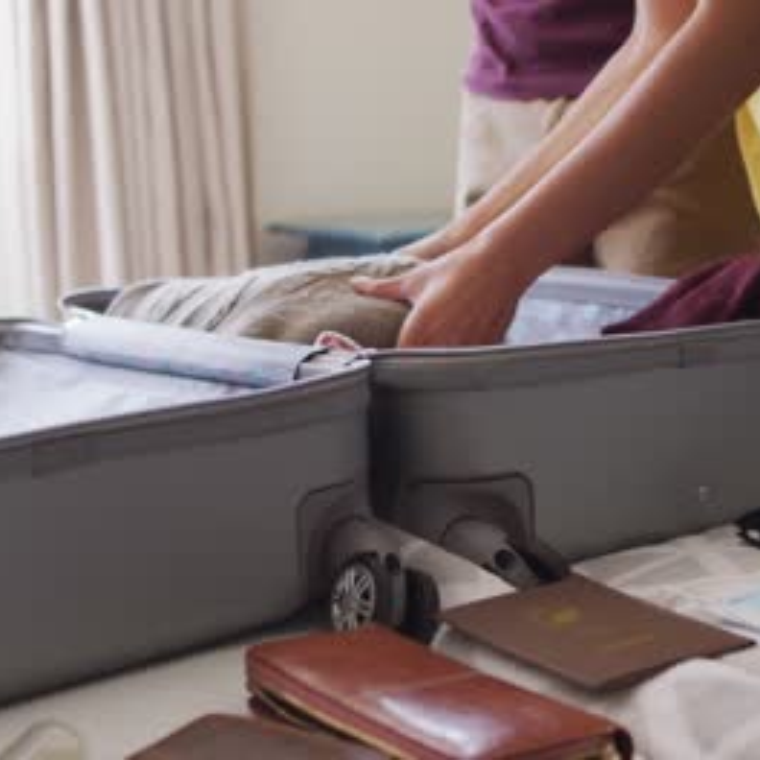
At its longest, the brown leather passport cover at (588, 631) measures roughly 14 centimetres.
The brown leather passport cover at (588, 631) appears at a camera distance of 108 centimetres.
